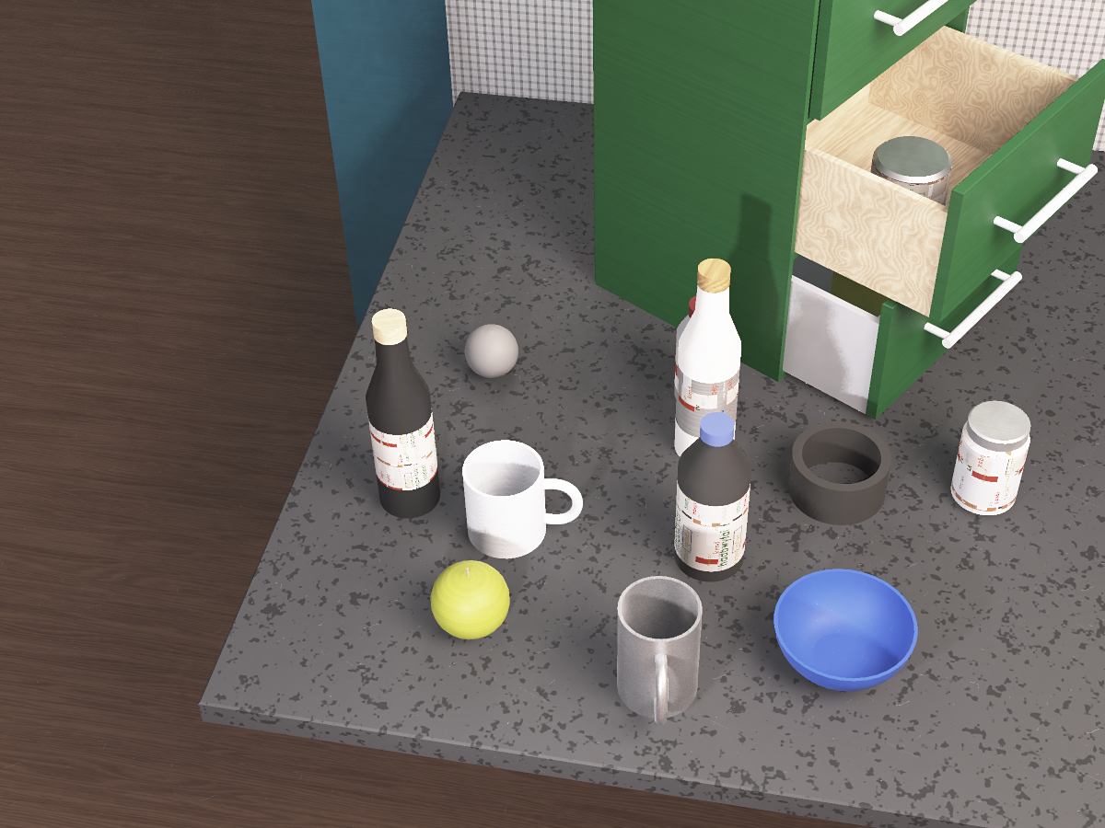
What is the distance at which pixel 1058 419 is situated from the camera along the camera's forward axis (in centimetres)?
169.6

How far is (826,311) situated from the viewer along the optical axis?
1.654 m

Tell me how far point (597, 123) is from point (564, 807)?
106.0 centimetres

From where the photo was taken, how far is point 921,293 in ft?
5.095

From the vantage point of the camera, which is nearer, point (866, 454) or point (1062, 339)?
point (866, 454)

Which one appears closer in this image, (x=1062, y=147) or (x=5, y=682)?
(x=1062, y=147)

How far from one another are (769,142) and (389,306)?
0.500 metres

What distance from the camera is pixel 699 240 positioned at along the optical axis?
5.601 ft

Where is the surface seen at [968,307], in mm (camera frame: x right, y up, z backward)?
(440, 112, -1752)

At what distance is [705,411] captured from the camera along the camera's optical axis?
1606 millimetres

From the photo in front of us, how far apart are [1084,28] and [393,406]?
96.8cm

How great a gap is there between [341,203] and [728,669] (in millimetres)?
1420

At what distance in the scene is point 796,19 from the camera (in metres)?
1.457

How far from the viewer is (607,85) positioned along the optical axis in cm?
167.2

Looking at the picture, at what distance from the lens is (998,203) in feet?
5.019

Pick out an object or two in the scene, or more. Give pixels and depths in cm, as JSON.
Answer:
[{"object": "mug", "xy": [513, 514], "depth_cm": 153.8}, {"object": "bowl", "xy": [844, 628], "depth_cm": 150.3}]

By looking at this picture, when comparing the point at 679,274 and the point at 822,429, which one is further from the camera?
the point at 679,274

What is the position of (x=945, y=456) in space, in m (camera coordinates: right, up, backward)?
(0.394, -0.043, -1.662)
